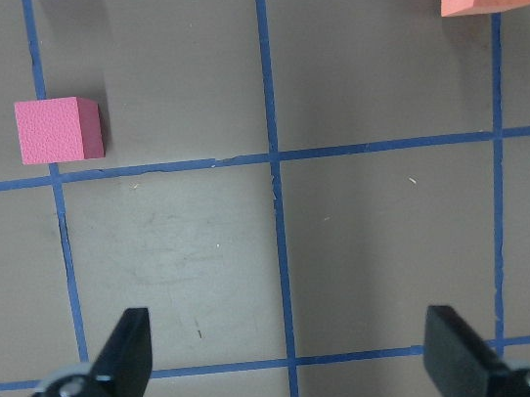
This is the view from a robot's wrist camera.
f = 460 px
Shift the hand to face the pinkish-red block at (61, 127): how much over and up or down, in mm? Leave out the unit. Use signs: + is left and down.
201, -52

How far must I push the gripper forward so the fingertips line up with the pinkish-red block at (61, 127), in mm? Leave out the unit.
285

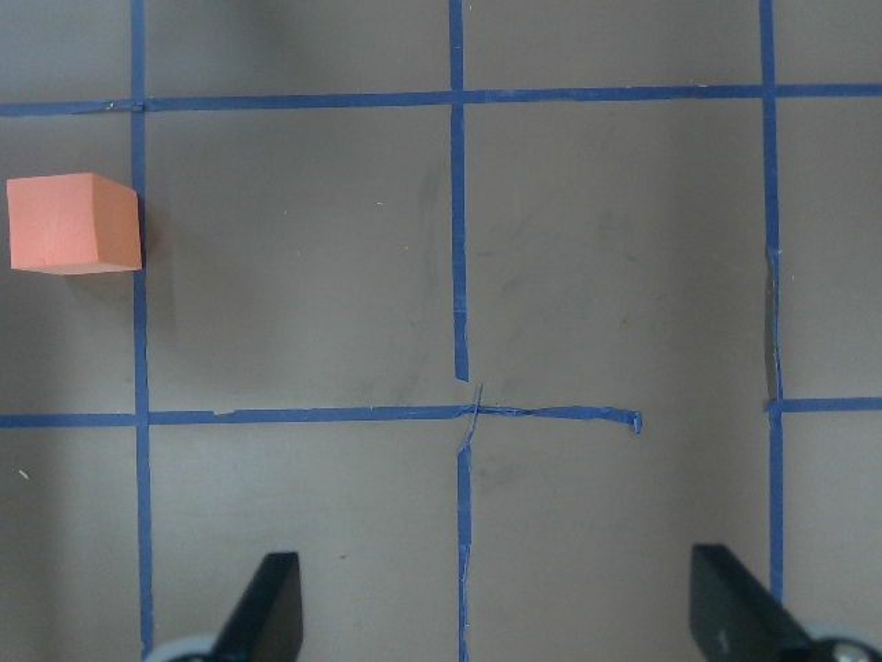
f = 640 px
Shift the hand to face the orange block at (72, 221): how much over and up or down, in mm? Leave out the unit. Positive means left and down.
262, -104

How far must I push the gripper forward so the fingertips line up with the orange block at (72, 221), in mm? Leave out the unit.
275

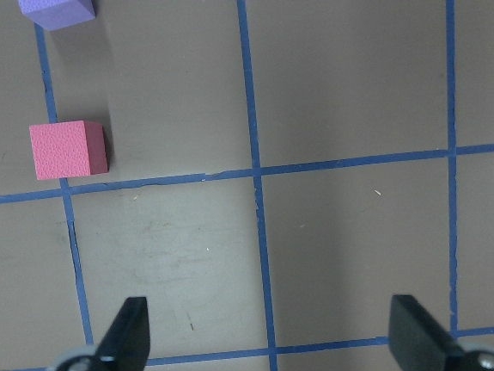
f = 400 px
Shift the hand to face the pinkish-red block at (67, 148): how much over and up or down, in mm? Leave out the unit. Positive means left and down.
204, -41

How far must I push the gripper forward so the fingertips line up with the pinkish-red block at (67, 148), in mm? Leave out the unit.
284

